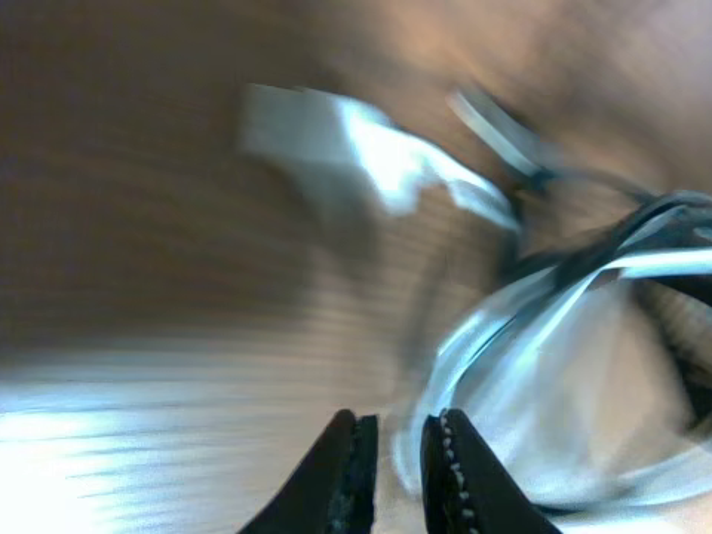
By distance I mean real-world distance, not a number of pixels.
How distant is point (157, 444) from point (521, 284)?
0.119 metres

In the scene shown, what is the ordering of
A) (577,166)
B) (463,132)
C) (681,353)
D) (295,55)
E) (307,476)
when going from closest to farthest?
1. (307,476)
2. (295,55)
3. (463,132)
4. (577,166)
5. (681,353)

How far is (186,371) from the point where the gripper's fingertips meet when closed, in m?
0.045

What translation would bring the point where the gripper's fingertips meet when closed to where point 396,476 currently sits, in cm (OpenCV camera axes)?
(0.6, 3.5, 6.3)

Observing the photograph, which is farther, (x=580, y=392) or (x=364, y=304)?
(x=580, y=392)

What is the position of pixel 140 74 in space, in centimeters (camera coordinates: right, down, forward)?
(-3.4, -3.1, 8.0)

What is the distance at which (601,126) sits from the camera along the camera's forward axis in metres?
0.162

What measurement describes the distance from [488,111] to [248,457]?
0.108m

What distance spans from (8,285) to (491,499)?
0.079 metres

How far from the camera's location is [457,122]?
0.122 metres

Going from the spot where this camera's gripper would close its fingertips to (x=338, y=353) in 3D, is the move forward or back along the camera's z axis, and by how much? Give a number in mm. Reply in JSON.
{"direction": "forward", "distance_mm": 32}

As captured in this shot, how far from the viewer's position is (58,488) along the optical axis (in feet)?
0.315

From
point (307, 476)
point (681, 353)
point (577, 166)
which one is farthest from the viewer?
point (681, 353)

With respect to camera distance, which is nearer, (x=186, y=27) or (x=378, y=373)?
(x=186, y=27)

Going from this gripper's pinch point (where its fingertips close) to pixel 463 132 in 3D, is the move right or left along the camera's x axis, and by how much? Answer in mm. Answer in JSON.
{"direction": "right", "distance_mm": 20}

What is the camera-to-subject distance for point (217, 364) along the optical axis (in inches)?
4.19

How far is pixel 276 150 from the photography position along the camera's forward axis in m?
0.097

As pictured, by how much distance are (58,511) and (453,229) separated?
4.30 inches

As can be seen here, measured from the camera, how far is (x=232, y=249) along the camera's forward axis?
0.099 meters

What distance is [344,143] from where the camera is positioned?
10.5 centimetres

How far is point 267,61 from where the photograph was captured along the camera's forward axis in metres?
0.090

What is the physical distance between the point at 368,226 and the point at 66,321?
0.209 feet

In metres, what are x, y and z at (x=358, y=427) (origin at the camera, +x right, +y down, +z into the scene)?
(0.001, 0.028, 0.085)

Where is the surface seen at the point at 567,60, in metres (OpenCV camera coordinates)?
(0.064, -0.062, 0.139)

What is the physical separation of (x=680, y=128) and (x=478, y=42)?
139 mm

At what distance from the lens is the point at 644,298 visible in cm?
19.5

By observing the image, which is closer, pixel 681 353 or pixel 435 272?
pixel 435 272
